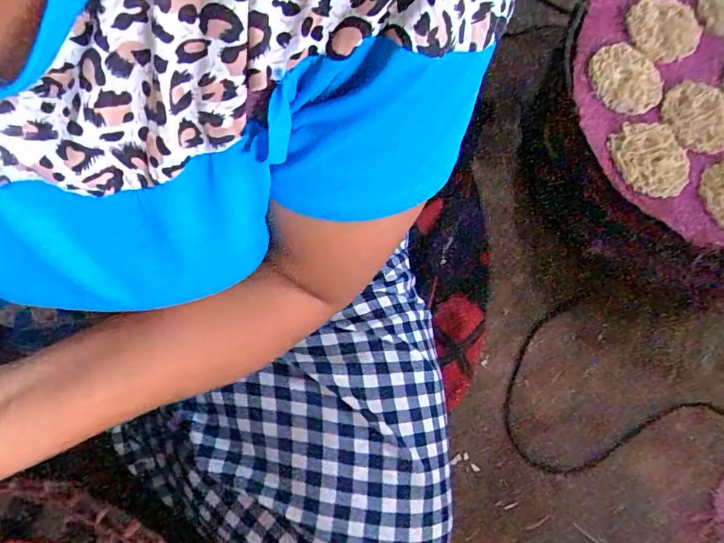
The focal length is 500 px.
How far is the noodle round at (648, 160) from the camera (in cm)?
47.5
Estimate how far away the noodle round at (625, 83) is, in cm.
49.7
